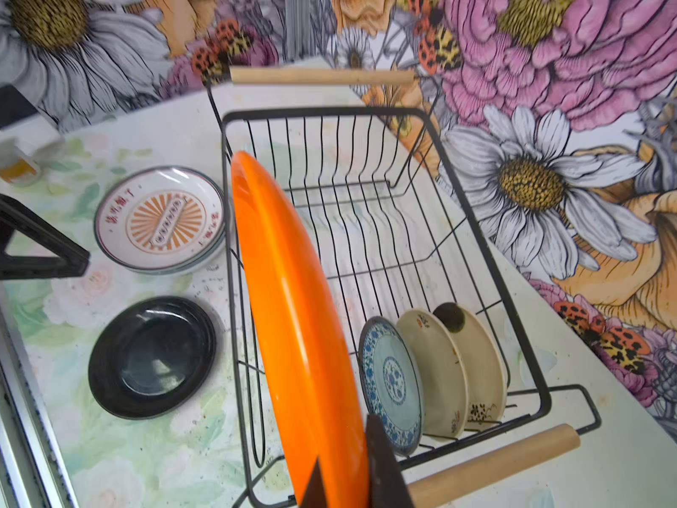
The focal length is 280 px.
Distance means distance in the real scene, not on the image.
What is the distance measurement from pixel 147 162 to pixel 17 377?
35.0cm

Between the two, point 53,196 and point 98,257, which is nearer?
point 98,257

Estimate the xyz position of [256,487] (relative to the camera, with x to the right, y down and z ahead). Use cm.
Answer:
(-10.1, 27.2, 34.7)

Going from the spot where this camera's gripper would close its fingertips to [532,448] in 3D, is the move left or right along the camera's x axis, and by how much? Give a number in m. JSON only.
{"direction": "right", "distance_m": 0.155}

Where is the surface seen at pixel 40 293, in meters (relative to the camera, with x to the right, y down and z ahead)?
(-0.422, 0.053, 0.428)

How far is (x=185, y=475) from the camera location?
34.7 cm

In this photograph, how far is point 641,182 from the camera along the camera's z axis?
0.338 metres

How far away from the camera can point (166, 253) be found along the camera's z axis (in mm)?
438

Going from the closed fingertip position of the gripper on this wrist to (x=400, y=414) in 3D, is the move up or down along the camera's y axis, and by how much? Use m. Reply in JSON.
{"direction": "down", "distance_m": 0.127}

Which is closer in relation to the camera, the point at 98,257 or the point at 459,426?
the point at 459,426

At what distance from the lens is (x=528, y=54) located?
381 mm

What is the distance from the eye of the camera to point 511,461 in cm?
21.2

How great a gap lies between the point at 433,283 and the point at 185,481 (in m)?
0.439

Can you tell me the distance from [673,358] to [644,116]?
0.334 m

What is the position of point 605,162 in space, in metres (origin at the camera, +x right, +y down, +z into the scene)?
(0.351, -0.111, 0.359)

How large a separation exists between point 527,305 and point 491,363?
0.792ft

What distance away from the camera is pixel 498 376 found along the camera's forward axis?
0.314 meters

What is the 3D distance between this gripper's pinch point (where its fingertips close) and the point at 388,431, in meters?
0.310

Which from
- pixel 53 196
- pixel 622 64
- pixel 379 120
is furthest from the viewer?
pixel 379 120

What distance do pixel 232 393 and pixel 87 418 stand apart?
0.172 m

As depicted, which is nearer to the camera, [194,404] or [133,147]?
[194,404]

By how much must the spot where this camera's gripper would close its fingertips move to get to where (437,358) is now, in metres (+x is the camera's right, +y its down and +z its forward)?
(0.118, 0.066, 0.247)

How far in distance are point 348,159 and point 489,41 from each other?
0.294 meters

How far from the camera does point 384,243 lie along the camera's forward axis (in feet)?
1.709

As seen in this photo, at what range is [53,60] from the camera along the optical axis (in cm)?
53.3

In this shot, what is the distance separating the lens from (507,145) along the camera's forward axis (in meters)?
0.454

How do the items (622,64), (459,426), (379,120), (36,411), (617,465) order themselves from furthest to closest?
(379,120), (617,465), (36,411), (622,64), (459,426)
